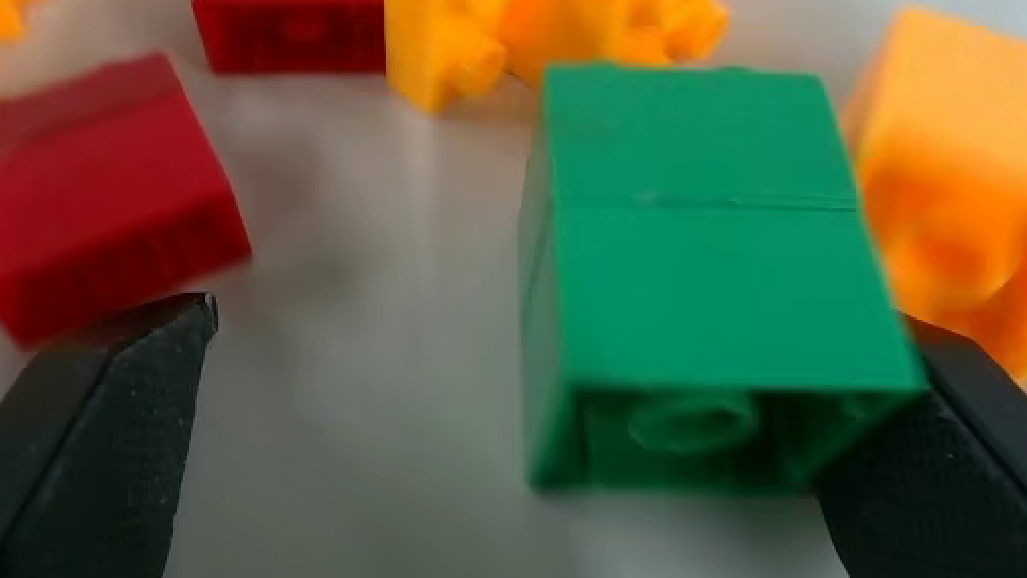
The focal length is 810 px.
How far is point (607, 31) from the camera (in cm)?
10.9
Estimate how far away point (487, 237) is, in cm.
11.1
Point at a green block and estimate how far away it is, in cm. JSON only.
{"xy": [706, 277], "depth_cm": 7.5}
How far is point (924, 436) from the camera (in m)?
0.070
